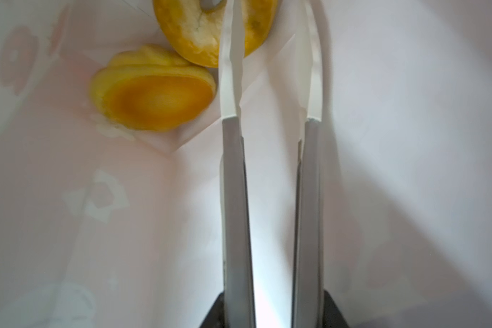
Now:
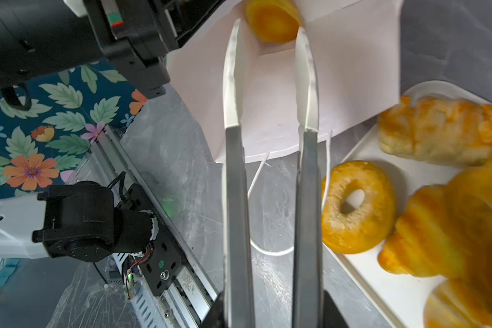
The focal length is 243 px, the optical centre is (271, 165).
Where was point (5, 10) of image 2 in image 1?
out of view
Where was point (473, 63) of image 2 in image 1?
out of view
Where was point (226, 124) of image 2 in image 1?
moved
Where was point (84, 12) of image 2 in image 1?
out of view
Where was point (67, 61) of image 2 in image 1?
moved
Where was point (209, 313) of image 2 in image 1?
on the gripper
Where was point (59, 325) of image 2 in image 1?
out of view
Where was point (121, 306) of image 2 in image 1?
out of view
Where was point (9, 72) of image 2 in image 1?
moved
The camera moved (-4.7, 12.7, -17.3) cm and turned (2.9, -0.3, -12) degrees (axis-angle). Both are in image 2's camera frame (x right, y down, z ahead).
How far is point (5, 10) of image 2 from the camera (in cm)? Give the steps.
Match in image 1: out of view, so can't triangulate
Depth by eye ≈ 11.5 cm
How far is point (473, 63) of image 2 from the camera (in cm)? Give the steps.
Match in image 1: out of view, so can't triangulate
Depth by eye ≈ 27.9 cm
